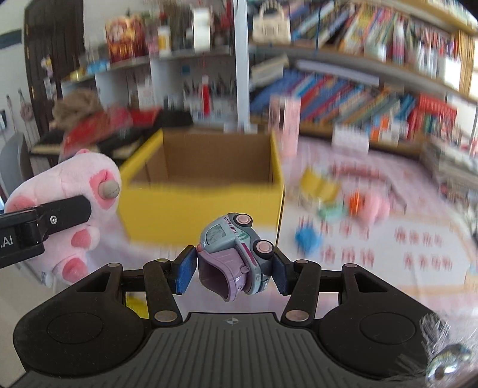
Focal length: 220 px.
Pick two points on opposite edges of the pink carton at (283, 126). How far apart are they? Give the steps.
Real span ~ 7.8 cm
Opposite edges: (268, 125), (299, 127)
Span in the image = sqrt((299 - 268)**2 + (127 - 125)**2) = 31 px
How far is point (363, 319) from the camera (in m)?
0.049
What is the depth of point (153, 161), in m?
0.407
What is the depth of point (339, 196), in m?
0.433
